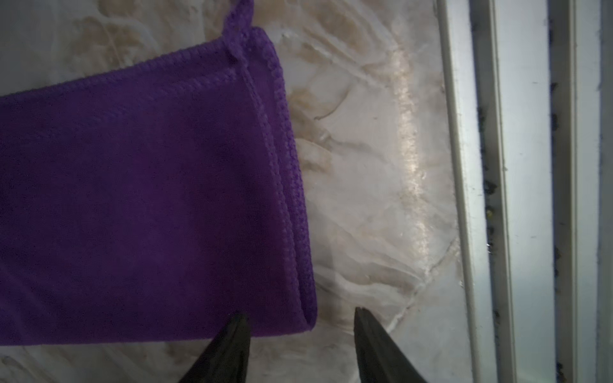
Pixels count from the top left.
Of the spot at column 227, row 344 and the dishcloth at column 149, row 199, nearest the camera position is the spot at column 227, row 344.
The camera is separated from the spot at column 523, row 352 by 0.119 meters.
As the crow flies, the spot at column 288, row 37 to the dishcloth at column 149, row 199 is 0.104 meters.
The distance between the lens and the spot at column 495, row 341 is 0.120 meters.
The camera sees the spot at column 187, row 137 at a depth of 0.106 meters.
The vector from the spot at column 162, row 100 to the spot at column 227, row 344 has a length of 0.106 meters.
